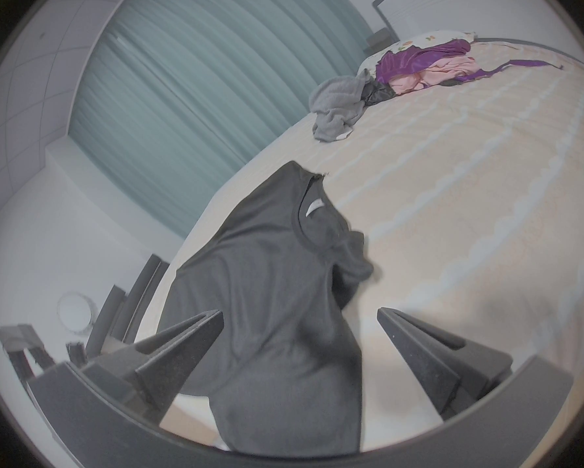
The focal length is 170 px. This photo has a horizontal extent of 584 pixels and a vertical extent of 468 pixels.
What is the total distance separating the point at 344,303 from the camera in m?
0.134

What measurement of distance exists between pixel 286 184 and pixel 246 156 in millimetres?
1445

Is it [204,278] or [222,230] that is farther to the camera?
[222,230]

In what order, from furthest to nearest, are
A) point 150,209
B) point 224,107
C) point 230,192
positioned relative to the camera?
point 150,209 → point 224,107 → point 230,192

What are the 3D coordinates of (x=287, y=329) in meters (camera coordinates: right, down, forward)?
(-0.004, 0.092, 0.151)

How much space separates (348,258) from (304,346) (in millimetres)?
89

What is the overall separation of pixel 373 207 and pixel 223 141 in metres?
1.710

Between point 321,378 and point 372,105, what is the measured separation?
58.4 cm

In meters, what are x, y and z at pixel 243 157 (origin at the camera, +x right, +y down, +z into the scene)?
(-0.487, -0.753, 1.569)

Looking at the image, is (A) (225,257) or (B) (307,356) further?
(A) (225,257)

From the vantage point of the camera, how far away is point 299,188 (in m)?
0.311

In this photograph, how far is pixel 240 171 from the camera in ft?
3.974

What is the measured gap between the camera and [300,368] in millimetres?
116

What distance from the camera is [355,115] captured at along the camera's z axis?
37.4 cm

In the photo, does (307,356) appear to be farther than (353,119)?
No

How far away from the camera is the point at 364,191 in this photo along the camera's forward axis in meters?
0.205

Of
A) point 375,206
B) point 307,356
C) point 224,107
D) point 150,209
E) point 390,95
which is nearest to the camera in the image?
point 307,356

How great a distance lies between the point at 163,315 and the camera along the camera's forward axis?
0.420 metres

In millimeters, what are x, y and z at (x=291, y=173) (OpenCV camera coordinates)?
(-1, -128, 348)

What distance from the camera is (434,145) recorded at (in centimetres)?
16.0

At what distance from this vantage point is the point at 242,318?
0.201 meters

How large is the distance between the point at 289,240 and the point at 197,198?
207.5 cm

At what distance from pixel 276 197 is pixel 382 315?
0.979 feet
